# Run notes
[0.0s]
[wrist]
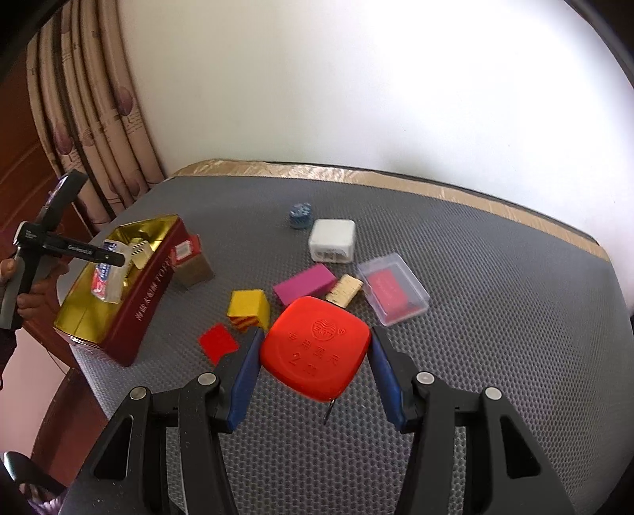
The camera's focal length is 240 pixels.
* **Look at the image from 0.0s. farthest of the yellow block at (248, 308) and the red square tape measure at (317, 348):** the yellow block
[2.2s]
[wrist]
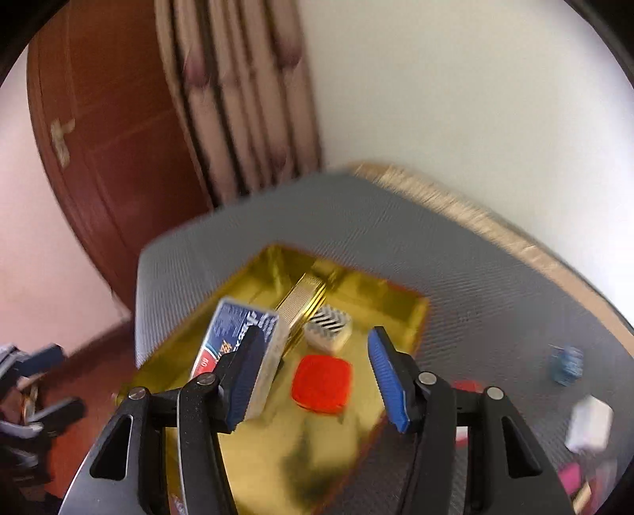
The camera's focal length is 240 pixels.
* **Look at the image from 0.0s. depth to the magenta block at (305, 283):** 24.7 centimetres
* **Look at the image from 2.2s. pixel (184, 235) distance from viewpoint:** 41.0 centimetres
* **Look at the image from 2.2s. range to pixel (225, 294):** 22.2 centimetres
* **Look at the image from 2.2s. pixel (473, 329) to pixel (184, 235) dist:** 47.2 centimetres
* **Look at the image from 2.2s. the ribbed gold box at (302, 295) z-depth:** 24.1 centimetres
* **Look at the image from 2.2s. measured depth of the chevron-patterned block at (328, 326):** 20.1 centimetres
